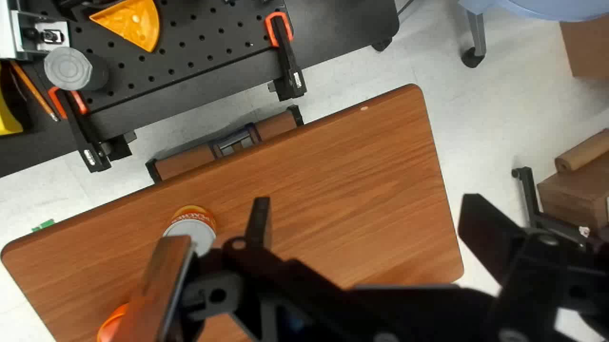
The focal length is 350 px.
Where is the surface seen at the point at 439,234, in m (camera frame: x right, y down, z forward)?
(0.213, 0.100, 0.558)

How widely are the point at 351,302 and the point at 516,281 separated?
4.4 cm

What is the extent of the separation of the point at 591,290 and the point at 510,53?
143.4cm

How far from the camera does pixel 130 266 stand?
1.501 feet

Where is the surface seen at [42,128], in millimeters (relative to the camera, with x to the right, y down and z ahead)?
(-317, -53, 420)

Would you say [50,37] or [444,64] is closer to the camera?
[50,37]

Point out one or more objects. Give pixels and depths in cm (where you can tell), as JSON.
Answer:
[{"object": "grey cup", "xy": [72, 69], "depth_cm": 35.7}, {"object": "can", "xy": [194, 228]}, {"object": "black bench", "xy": [209, 43], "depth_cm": 43.1}]

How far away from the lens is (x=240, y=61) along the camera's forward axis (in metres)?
0.448

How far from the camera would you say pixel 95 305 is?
0.458 metres

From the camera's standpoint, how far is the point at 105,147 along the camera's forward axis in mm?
454

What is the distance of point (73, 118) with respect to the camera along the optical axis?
1.327 ft

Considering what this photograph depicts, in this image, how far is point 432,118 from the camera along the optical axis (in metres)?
1.279

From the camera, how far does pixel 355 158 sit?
0.497 metres

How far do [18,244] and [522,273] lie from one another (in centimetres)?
52.8

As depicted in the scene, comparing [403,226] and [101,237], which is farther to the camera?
[403,226]

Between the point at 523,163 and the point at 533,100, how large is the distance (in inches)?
9.80

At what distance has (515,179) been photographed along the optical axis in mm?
1422

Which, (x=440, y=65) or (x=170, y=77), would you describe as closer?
(x=170, y=77)
